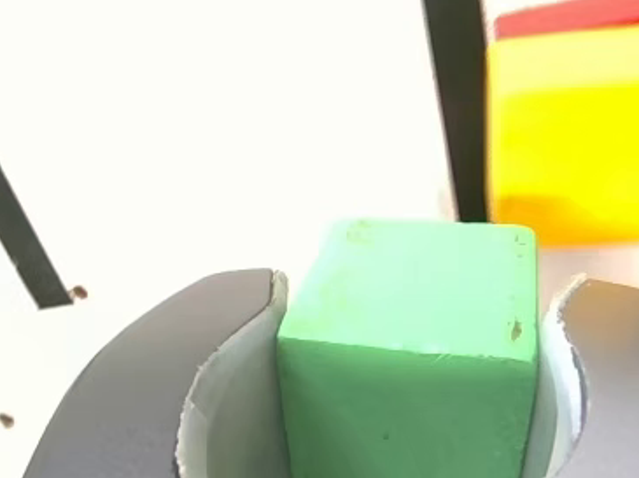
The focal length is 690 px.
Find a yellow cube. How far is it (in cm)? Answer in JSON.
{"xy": [592, 107], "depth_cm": 14.3}
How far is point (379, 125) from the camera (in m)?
0.235
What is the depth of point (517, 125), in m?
0.148
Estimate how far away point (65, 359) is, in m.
0.327
